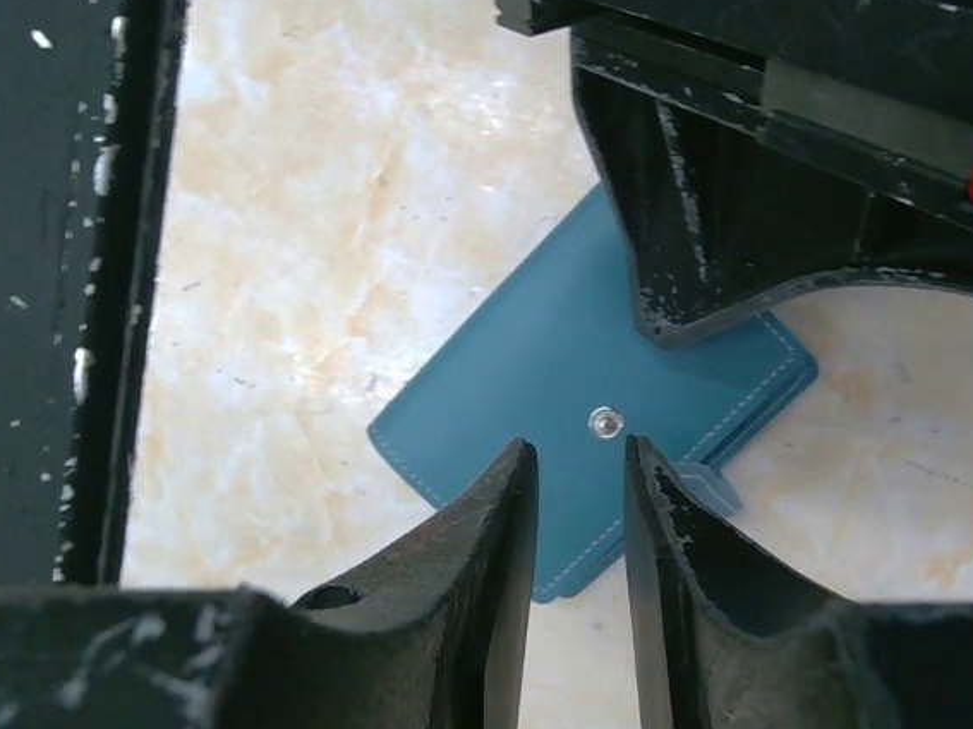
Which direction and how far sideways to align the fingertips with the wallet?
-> left 9 millimeters
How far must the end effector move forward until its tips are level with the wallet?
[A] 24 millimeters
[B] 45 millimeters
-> B
